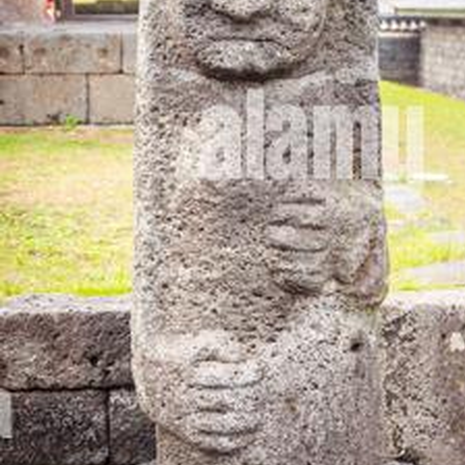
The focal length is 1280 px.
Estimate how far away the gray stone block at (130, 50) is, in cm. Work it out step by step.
Edge pixels: (129, 31), (129, 73)
Physical span ≈ 32.9 cm
Span in pixels = 73 − 31 = 42 px
Depth = focal length × physical span / span in pixels = 1280 × 32.9 / 42 = 1002.7 cm
